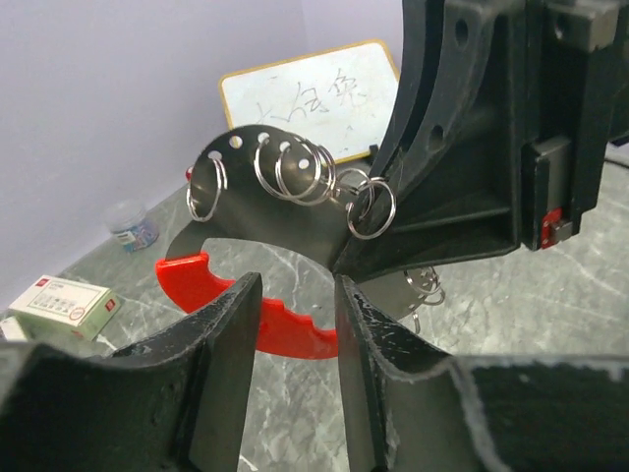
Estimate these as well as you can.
Q1. what is distance of point x=607, y=279 to the camera
In millimetres, please.
A1. 394

Q2. Quick one: point x=272, y=107 or point x=470, y=170, which is farther out from the camera?
A2. point x=272, y=107

Q3. Please identify which of point x=118, y=116 and point x=344, y=30 is nearest the camera.
A3. point x=118, y=116

